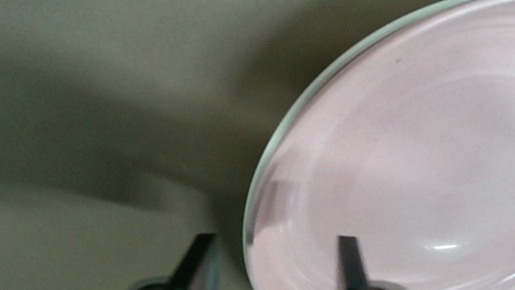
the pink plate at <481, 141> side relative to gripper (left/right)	right
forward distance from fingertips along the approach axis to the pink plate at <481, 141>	0.031 meters
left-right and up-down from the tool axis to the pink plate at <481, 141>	right 0.088 meters; up 0.046 meters
